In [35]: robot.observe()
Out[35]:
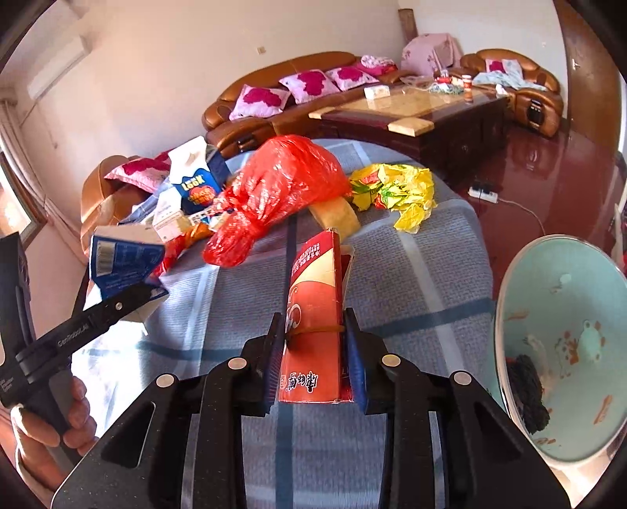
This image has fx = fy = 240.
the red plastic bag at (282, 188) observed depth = 20.7 centimeters.
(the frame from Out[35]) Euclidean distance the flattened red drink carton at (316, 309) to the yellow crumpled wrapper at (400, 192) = 11.4 centimeters.
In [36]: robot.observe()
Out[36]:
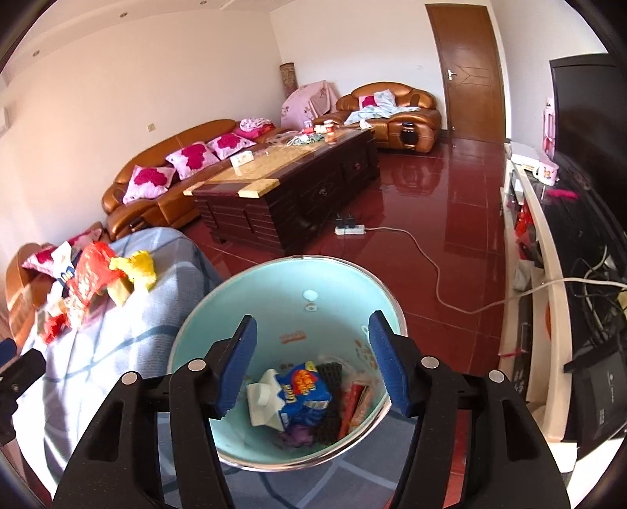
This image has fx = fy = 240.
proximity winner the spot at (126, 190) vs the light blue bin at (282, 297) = The light blue bin at (282, 297).
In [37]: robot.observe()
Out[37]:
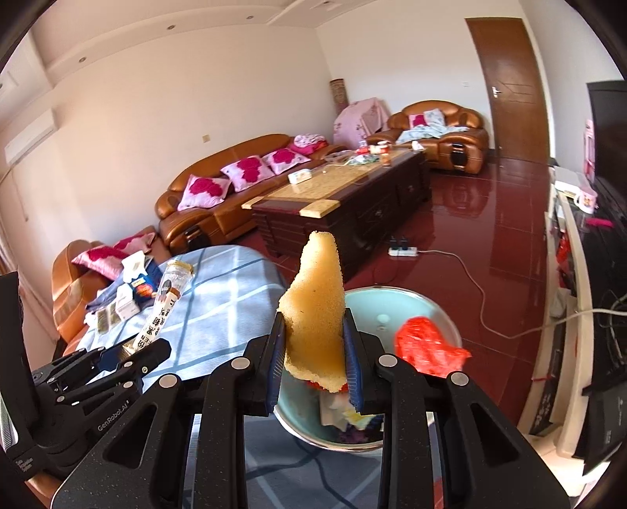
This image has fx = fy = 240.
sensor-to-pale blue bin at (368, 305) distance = 34.0 centimeters.
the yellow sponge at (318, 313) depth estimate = 11.5 centimeters.
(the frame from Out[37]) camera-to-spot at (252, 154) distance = 265.2 centimeters.
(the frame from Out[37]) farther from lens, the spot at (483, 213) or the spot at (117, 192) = The spot at (117, 192).
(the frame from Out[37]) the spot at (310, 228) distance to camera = 123.3 centimeters.
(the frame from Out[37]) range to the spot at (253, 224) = 223.6 centimeters.
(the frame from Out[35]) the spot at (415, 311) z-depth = 14.6 centimeters.
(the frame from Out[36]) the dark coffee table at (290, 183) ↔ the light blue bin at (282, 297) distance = 92.1 centimeters.
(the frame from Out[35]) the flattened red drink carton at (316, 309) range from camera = 11.5 centimeters.
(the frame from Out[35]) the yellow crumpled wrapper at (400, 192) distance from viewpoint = 17.1 centimeters.
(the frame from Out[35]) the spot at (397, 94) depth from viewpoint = 117.9 centimeters.
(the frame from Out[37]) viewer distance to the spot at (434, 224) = 151.5 centimeters.
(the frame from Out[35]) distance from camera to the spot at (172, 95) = 181.0 centimeters.
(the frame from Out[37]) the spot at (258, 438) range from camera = 23.5 centimeters.
